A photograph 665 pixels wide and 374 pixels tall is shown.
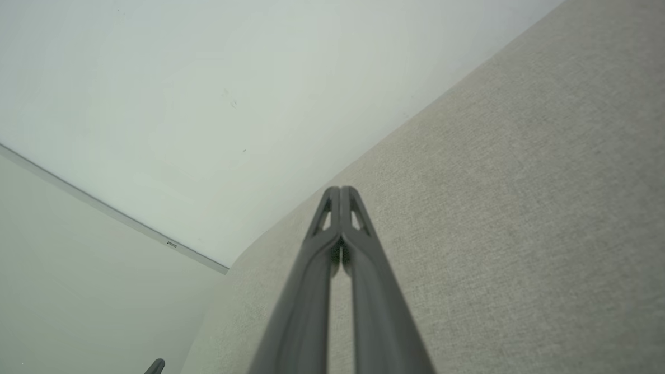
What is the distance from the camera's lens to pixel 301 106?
650 millimetres

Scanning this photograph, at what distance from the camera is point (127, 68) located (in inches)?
25.83

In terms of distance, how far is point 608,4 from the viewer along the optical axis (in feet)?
0.825

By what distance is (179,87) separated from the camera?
0.668 meters

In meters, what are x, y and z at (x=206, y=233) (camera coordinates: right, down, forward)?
(-0.459, 0.168, 1.014)

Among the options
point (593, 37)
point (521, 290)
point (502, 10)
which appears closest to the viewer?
point (521, 290)

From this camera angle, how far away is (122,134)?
77.8 cm

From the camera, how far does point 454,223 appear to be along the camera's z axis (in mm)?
244

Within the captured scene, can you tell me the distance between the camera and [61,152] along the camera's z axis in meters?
0.840

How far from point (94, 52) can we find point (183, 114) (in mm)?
241

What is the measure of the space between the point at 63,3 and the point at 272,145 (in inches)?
21.98

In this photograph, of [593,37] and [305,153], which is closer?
[593,37]

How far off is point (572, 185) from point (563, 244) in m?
0.045

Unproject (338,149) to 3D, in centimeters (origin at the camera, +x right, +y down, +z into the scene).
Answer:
(1.6, -9.8, 70.4)

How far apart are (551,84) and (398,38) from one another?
1.155 feet

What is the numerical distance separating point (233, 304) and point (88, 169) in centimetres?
71.4

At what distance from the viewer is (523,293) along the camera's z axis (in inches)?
6.84

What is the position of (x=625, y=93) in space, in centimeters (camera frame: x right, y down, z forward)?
(21.7, -6.9, 18.7)

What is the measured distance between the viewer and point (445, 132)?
33.6 centimetres

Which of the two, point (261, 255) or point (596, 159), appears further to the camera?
point (261, 255)

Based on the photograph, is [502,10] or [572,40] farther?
[502,10]

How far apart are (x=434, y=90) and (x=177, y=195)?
0.831 m

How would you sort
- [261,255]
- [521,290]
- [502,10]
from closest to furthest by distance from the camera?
[521,290] < [502,10] < [261,255]
